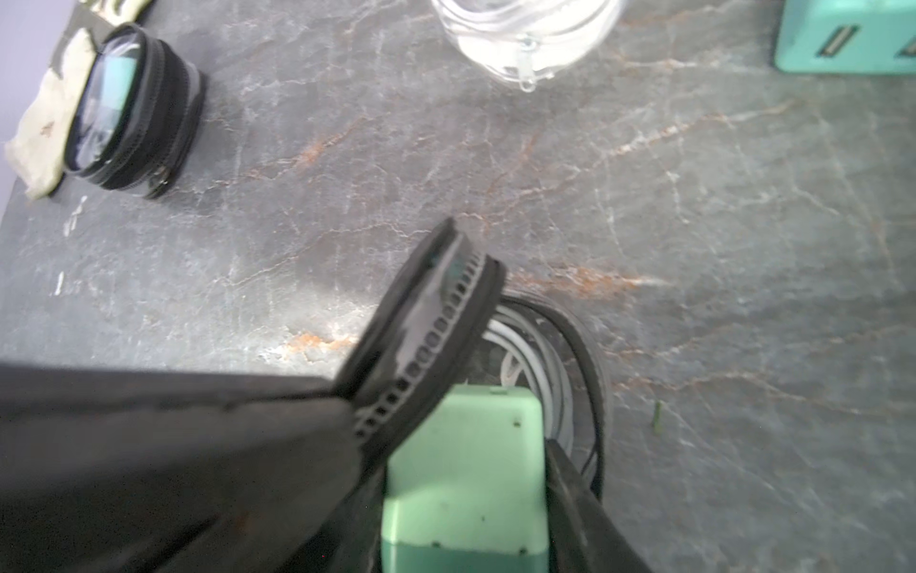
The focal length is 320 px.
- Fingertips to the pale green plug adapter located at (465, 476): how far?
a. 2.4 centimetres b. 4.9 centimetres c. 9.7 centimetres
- a.
